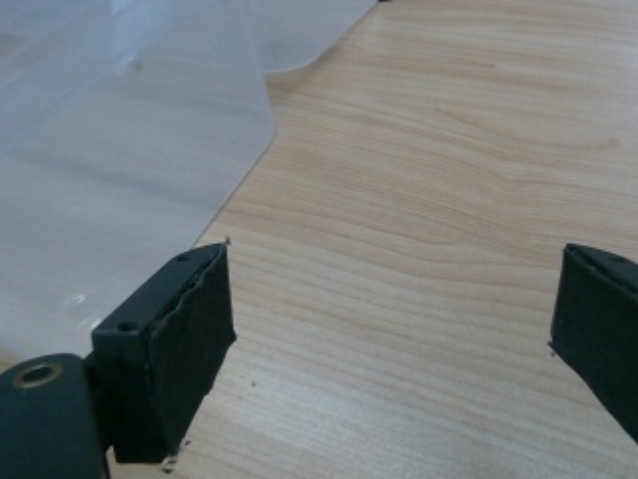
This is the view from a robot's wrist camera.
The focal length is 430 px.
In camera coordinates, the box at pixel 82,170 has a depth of 254 millimetres.
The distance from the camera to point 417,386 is 151 millimetres.
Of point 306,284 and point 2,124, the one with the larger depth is point 2,124.
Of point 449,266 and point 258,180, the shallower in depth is point 449,266.
